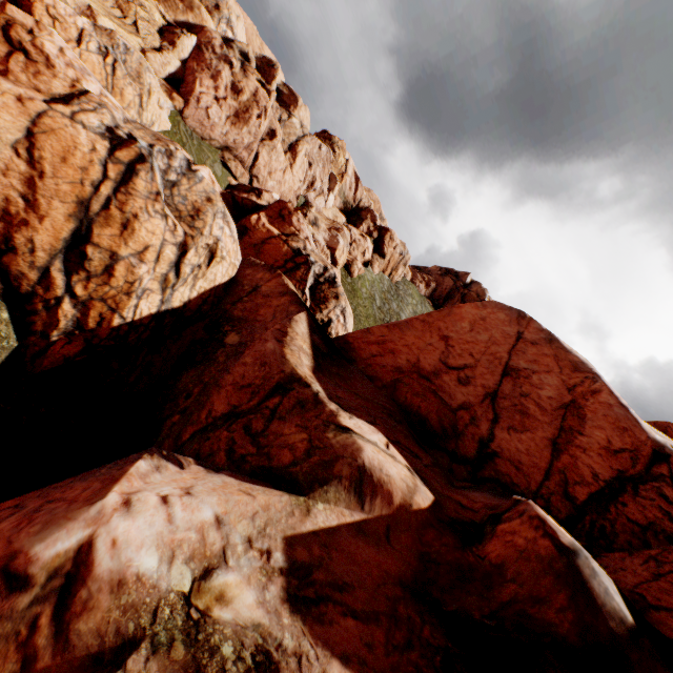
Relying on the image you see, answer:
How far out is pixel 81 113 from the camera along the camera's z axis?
11.8m

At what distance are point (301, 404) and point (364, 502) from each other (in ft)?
12.8

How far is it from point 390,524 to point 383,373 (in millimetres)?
11720

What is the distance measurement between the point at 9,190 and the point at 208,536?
1226 centimetres

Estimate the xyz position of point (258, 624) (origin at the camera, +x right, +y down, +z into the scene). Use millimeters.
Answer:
(-1306, 4794, 5609)

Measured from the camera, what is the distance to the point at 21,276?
430 inches

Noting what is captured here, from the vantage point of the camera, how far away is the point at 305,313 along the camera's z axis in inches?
655

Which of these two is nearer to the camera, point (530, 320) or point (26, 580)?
point (26, 580)

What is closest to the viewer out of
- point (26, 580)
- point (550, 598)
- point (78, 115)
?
point (26, 580)

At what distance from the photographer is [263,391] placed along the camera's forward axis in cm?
1202

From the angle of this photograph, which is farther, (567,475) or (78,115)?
(567,475)

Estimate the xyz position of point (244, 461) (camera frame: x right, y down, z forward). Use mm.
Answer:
(-2602, 3524, 9516)

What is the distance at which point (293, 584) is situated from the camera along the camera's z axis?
6.51 metres

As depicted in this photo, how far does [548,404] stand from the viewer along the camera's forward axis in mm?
17297

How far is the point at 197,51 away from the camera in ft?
78.3

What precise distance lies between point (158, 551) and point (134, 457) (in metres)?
2.31

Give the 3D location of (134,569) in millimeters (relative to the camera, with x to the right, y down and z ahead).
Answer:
(-3078, 3542, 5117)

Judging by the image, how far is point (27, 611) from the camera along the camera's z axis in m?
4.50

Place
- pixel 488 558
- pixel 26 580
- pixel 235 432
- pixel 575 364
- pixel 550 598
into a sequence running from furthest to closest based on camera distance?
pixel 575 364 → pixel 235 432 → pixel 488 558 → pixel 550 598 → pixel 26 580

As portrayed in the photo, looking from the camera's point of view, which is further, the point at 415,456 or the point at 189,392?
the point at 189,392

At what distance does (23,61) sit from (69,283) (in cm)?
741

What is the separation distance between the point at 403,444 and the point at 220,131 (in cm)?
2461

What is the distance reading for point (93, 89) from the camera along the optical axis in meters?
12.6
